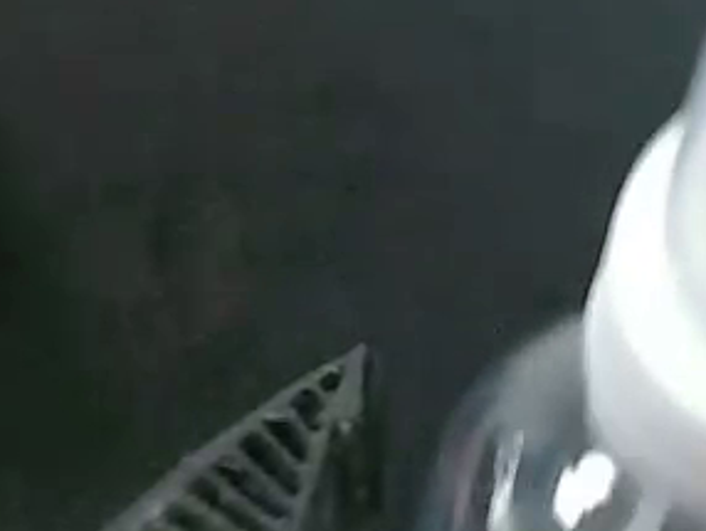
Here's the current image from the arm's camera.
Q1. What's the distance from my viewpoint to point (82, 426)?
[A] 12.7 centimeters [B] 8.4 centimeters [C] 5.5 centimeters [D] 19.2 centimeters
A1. D

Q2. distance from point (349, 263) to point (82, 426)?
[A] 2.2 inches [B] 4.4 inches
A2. A

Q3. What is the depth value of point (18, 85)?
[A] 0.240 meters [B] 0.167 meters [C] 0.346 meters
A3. A

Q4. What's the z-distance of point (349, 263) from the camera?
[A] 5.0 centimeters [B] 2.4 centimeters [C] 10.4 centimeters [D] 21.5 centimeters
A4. D

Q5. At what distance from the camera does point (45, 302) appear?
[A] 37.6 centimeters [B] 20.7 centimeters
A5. B

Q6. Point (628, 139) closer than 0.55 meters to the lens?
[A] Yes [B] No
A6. A

